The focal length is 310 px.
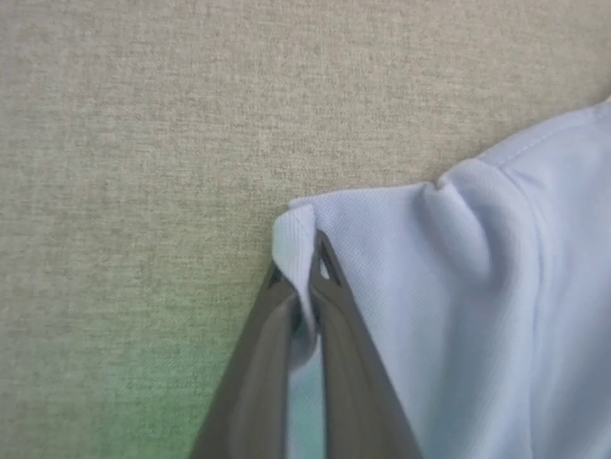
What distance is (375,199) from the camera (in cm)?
10.3

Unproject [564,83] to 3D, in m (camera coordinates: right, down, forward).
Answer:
(0.107, -0.060, 0.125)

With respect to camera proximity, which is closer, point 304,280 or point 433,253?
point 304,280

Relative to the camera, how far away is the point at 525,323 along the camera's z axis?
0.099 m

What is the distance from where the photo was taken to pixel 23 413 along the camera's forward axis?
84mm

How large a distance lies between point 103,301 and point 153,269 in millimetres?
17

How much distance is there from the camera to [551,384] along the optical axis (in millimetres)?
108

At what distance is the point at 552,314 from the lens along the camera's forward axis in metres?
0.108

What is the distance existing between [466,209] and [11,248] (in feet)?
0.469

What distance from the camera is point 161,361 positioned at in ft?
0.297

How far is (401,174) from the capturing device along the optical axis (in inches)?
4.26

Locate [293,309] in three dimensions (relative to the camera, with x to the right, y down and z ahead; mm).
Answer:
(-3, 19, 75)

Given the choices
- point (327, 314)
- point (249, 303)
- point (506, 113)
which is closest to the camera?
point (327, 314)

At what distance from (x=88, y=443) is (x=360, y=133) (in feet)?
0.420

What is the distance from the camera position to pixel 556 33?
0.130 metres

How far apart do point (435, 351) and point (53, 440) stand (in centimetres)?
11.8

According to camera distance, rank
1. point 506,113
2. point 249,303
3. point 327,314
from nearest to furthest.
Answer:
point 327,314 < point 249,303 < point 506,113

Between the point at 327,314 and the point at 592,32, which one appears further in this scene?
the point at 592,32

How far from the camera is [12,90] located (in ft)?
0.313

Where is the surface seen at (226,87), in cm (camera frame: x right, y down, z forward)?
(-2.7, -4.9, 10.4)

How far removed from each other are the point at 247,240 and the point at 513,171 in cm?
9.5

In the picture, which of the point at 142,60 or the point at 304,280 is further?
the point at 142,60

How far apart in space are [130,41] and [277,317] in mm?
107
